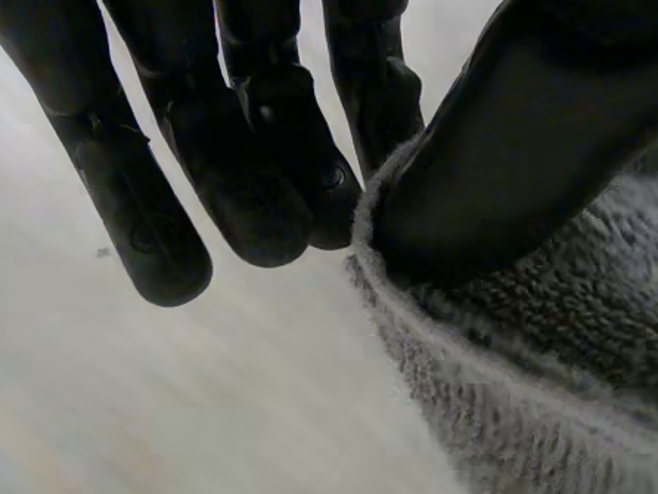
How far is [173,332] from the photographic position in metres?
0.501

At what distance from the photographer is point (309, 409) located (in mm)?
498

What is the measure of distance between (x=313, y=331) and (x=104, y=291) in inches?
7.33

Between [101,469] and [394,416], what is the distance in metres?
0.250

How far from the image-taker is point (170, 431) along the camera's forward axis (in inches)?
18.53

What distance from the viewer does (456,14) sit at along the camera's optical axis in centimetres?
70.3

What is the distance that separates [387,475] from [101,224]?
0.339 m

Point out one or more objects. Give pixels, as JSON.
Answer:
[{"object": "towel", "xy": [635, 423]}]

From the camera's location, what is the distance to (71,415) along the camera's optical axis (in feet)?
1.514

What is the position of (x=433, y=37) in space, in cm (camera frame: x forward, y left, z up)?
(68.3, -12.0, 24.0)

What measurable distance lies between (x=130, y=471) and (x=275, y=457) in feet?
0.382

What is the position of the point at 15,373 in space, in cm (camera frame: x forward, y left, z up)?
(46.6, 25.5, -10.3)

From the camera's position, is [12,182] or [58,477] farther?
[12,182]

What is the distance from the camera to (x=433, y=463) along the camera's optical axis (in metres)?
0.502

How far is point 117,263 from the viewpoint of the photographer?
0.516 m

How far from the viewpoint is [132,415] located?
1.541ft
